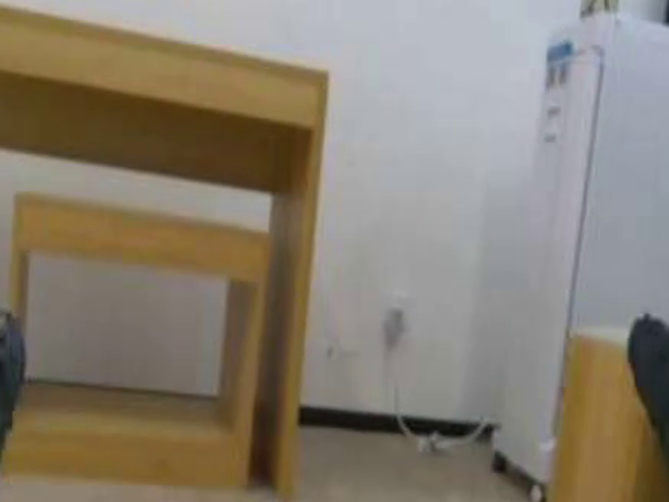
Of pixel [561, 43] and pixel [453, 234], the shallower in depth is pixel [561, 43].
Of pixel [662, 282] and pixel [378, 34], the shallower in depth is pixel [662, 282].
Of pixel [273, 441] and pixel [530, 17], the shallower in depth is pixel [273, 441].
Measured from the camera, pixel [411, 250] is 8.1 feet away.
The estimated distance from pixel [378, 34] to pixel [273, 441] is 3.6 feet.
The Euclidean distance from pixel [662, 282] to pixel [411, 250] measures 2.5 feet.
